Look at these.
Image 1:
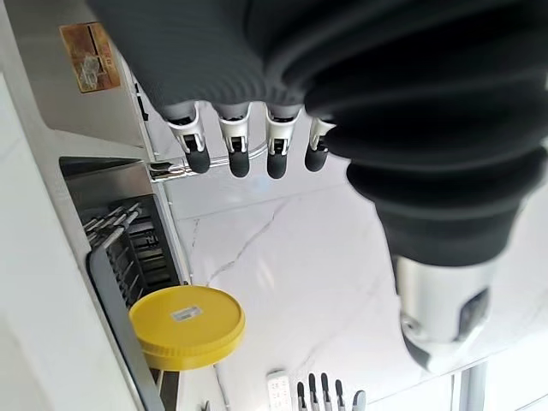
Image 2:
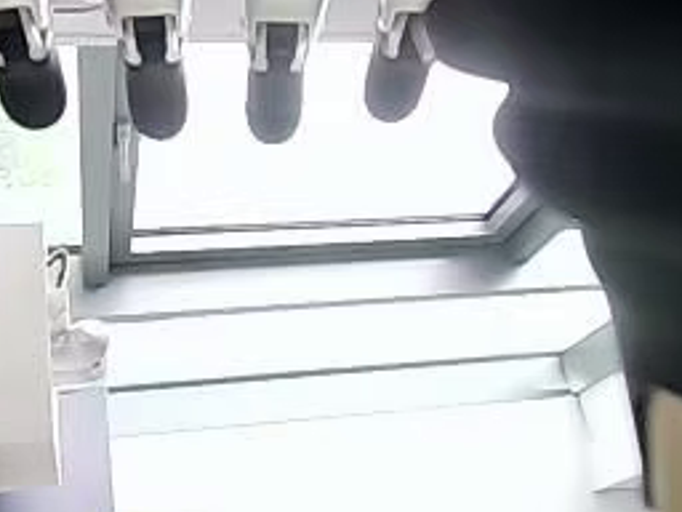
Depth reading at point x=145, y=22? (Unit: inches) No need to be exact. Approximately 7 inches.
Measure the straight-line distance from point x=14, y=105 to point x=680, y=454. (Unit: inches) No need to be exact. Approximately 5 inches.
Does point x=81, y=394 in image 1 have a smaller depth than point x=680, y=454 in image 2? No.
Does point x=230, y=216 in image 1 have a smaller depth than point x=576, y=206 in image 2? No.
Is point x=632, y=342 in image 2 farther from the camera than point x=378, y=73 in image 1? Yes.
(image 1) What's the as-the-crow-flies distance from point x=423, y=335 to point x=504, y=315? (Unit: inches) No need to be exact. Approximately 54 inches.
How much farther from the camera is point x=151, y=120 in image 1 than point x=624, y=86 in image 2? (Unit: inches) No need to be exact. 22 inches.
